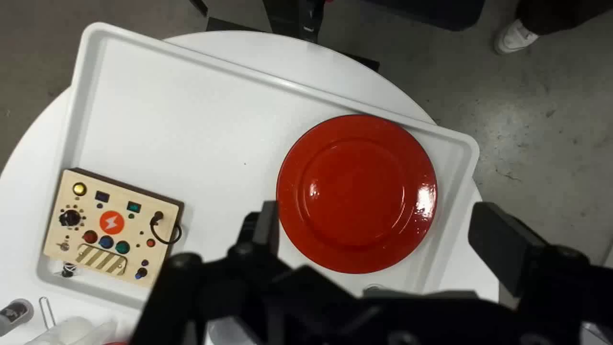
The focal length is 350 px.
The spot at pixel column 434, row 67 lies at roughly 1.3 metres from the camera.
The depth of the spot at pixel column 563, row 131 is 1.3 metres.
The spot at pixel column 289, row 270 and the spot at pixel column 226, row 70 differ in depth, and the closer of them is the spot at pixel column 289, row 270.
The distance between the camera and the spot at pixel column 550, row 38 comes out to 1.3 metres.
